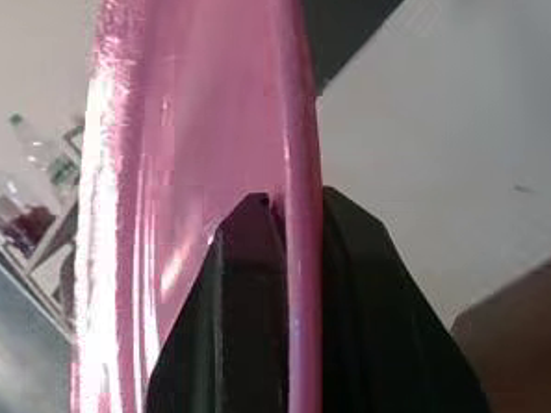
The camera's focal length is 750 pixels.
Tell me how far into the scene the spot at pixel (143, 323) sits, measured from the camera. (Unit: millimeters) 190 mm
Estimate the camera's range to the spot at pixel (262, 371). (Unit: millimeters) 72 mm
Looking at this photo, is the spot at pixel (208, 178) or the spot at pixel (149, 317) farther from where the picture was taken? The spot at pixel (149, 317)
